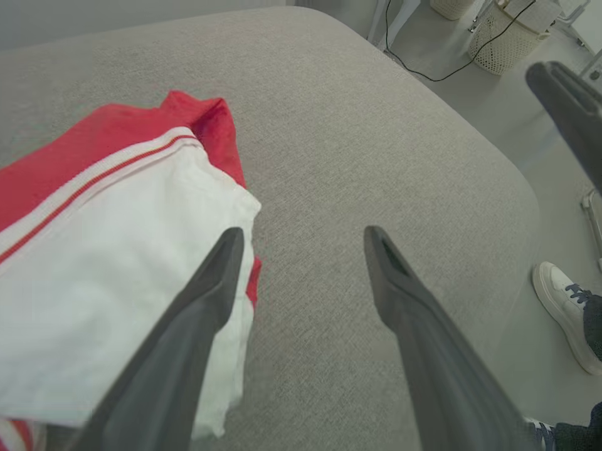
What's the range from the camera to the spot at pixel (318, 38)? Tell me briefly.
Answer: Maybe 0.434 m.
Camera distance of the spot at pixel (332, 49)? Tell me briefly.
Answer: Looks like 0.431 m.
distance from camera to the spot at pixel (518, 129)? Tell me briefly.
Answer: I'd estimate 1.747 m.
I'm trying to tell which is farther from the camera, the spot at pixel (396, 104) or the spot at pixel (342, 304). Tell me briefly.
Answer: Probably the spot at pixel (396, 104).
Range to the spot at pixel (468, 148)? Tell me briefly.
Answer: Its depth is about 0.438 m.
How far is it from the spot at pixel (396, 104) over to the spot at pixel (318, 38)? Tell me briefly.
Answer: They're about 0.150 m apart.
